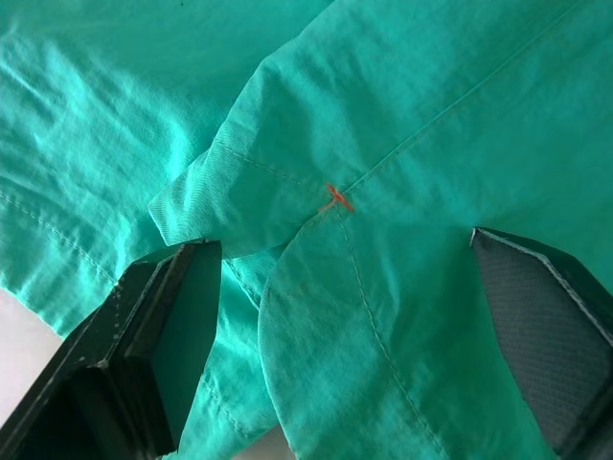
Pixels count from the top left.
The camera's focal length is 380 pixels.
* **Distance (the orange stitch at [335, 198], the spot at [476, 252]):** 0.038 m
* **camera-to-orange stitch at [335, 198] distance:** 0.100 m
* **the spot at [397, 43] camera range:** 0.093 m
* **distance camera to the spot at [65, 266]:** 0.116 m
* **lens-to-spot at [404, 332] distance:** 0.097 m
* **lens-to-spot at [520, 226] distance:** 0.097 m
* **the spot at [520, 226]–the spot at [404, 332] distance:** 0.041 m
* **Euclidean the spot at [88, 225]–the spot at [531, 178]:** 0.127 m
